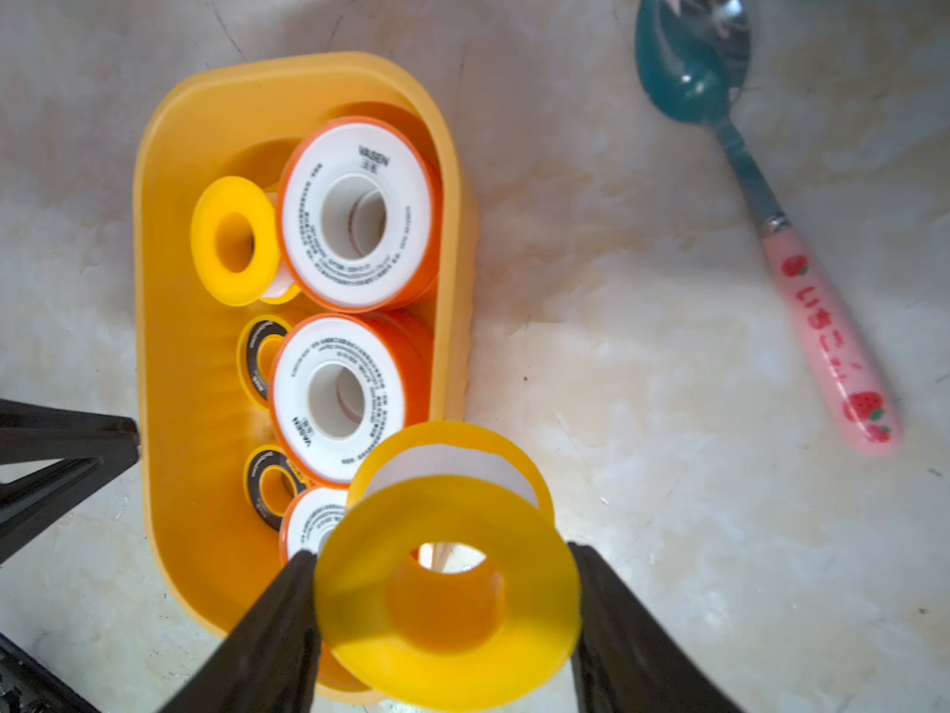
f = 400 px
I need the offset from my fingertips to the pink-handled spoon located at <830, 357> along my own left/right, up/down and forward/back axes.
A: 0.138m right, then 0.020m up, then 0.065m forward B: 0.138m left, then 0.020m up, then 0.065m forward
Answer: A: 0.138m right, then 0.020m up, then 0.065m forward
